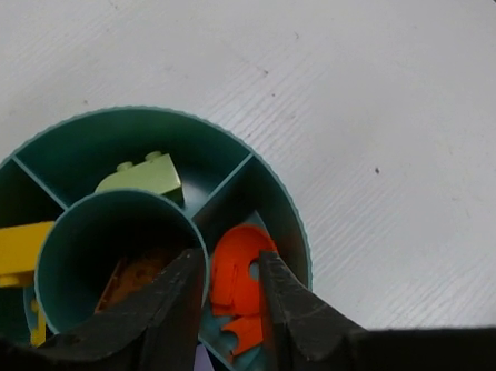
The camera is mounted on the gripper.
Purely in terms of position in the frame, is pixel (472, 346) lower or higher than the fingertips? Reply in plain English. In the frame, pixel (472, 346) appears lower than the fingertips.
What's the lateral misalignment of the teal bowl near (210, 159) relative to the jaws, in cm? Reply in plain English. The sideways correction needed to align the end effector with the teal bowl near (210, 159) is 1.2 cm to the left.
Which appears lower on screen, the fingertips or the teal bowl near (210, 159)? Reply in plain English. The fingertips are lower in the frame.
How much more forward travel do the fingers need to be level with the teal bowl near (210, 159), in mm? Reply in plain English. The approach-axis offset between the TCP and the teal bowl near (210, 159) is 87 mm.
